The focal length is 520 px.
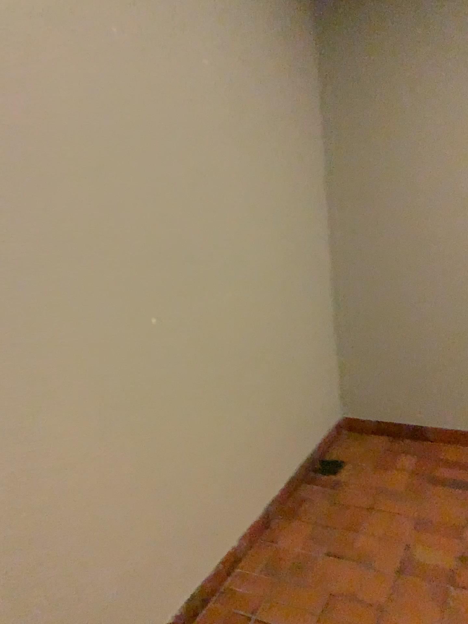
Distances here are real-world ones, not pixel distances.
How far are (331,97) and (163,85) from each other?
4.84 ft

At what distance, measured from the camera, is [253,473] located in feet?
7.89

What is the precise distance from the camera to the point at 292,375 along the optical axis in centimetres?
282

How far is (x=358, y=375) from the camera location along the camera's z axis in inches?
126

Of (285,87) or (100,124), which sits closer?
(100,124)

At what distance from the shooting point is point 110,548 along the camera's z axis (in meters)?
1.54

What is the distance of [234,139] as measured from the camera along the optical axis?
226cm

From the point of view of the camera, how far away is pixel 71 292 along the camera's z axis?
1415mm

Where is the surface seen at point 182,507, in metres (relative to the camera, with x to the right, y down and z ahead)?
(-0.18, 0.73, 1.88)

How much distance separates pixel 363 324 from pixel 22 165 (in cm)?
231

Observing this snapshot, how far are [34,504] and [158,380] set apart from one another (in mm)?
575

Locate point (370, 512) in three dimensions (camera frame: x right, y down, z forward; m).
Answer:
(0.63, 0.95, 2.38)

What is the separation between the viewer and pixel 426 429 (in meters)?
3.08

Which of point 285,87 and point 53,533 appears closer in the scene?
point 53,533

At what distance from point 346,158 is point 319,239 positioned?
48 centimetres

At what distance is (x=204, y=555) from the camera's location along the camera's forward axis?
2018mm

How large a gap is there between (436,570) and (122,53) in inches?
84.0

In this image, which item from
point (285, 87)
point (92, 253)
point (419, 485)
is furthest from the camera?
point (285, 87)

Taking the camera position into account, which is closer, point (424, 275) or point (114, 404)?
point (114, 404)

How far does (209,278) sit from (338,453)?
1.48 m

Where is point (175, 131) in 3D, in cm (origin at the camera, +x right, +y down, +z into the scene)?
(-20, -62, 186)

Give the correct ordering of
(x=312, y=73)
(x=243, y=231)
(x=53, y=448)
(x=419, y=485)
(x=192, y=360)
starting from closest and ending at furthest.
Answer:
(x=53, y=448) → (x=192, y=360) → (x=243, y=231) → (x=419, y=485) → (x=312, y=73)

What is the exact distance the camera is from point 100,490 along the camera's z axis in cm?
150
